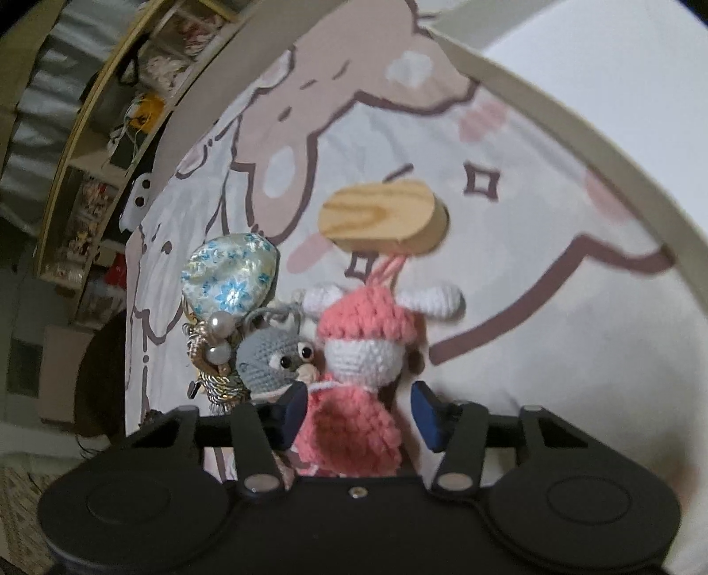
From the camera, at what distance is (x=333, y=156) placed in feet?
0.889

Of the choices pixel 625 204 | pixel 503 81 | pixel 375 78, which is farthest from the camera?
pixel 375 78

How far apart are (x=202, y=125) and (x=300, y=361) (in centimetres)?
60.8

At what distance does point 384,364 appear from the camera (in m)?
0.168

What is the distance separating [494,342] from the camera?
0.533ft

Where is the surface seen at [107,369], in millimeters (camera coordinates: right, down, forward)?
(-911, 224, 904)

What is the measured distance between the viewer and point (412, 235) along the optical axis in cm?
18.9

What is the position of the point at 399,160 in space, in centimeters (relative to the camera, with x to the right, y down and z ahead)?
(2.8, -11.0, 22.9)

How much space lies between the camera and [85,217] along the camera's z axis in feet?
3.371

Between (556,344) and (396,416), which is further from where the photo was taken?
(396,416)

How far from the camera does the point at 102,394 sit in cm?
87.1

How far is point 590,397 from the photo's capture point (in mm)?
125

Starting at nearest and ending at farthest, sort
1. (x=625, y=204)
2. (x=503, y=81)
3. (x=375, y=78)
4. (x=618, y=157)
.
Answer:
(x=618, y=157) < (x=625, y=204) < (x=503, y=81) < (x=375, y=78)

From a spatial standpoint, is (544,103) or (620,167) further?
(544,103)

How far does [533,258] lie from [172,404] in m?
0.384

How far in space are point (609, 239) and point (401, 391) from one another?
146mm

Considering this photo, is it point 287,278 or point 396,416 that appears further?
point 287,278

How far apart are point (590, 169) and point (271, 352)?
0.729 ft

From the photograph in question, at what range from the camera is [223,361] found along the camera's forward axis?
207 millimetres

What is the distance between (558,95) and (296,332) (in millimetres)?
253

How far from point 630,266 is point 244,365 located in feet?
0.757

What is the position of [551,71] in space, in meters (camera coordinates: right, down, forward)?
(0.135, -0.168, 0.160)

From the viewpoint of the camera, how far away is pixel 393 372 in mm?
172
